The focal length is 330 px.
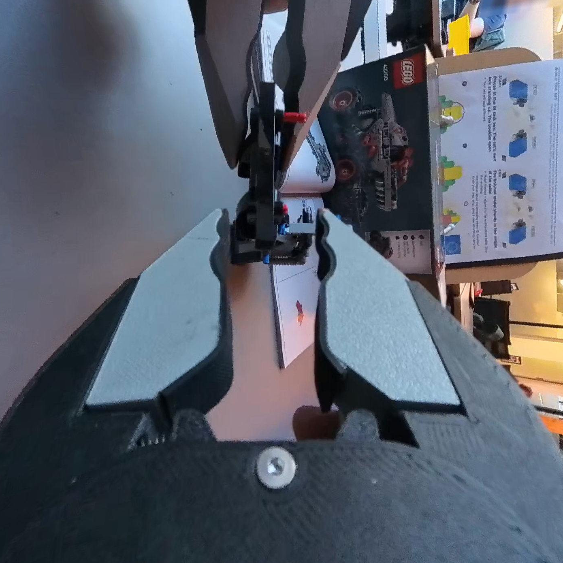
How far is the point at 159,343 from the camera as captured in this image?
0.076 metres

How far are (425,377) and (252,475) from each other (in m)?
0.040

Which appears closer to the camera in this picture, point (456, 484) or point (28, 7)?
point (456, 484)

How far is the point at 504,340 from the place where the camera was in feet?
7.913

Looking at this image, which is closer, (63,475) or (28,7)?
(63,475)

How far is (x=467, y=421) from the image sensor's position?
6.5 cm

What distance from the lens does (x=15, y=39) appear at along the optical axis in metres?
0.150

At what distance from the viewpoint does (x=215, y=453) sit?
5.5 cm

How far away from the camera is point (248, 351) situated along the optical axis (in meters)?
0.329

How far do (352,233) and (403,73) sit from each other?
334mm

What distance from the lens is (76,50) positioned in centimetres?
17.3

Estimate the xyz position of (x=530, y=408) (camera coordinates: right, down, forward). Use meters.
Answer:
(0.048, 0.024, 0.067)

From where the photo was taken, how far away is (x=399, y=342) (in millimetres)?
78

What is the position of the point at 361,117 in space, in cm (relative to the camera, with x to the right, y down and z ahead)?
(9.9, -20.3, 38.1)

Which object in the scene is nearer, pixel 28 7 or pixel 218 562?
pixel 218 562

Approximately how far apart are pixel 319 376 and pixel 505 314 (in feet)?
9.470

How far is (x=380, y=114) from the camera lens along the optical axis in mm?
369

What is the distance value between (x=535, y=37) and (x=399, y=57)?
5959 millimetres

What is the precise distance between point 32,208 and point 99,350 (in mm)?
141

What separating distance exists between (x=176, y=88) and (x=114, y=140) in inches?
2.89

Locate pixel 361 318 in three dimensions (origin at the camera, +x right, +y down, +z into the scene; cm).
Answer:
(2.0, 0.8, 8.4)
